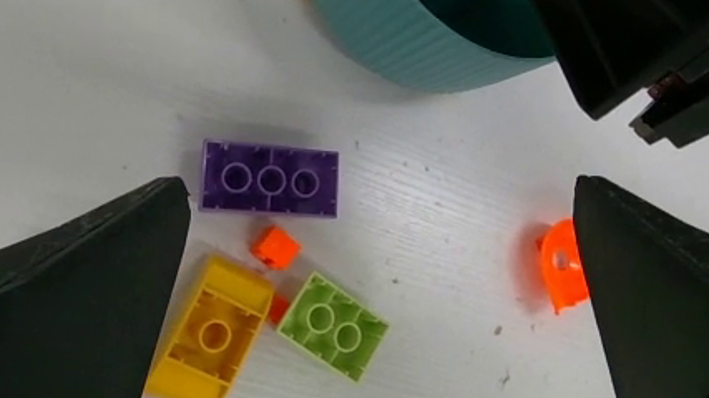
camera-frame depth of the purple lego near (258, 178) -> Close to 290 mm.
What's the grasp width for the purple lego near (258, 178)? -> Close to 30 mm.
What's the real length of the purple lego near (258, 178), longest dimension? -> Estimated 61 mm.
